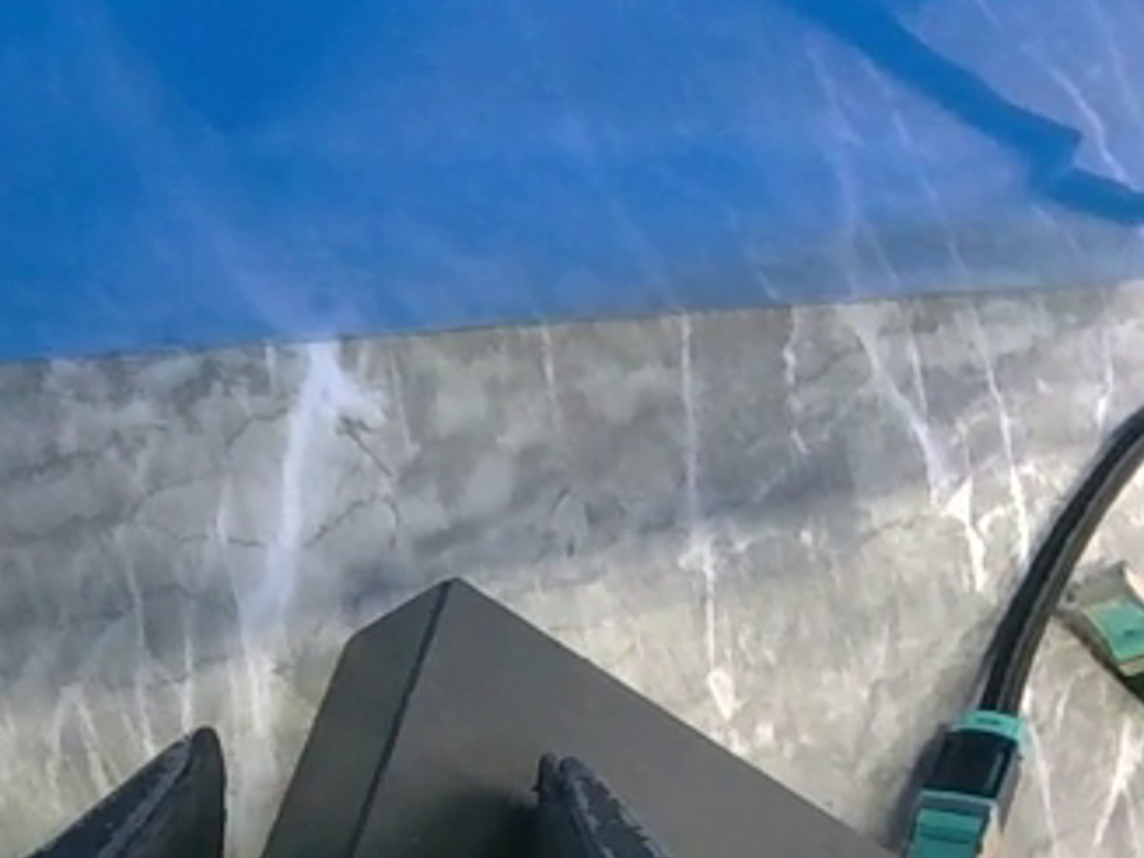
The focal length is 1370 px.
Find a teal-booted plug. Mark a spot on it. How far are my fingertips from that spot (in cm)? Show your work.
Where the fingertips would meet: pixel (377, 785), depth: about 14.9 cm
Teal-booted plug: pixel (963, 796), depth: about 21.2 cm
Ahead = object depth - fingertip depth = 21.2 - 14.9 = 6.3 cm
Right of the fingertips: about 8.8 cm
Down from the fingertips: about 0.9 cm
Distance = sqrt(ahead^2 + right^2 + down^2) = sqrt(6.3^2 + 8.8^2 + 0.9^2) = 10.9 cm
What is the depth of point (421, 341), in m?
0.20
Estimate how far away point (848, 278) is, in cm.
22.8
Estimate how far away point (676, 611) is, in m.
0.21
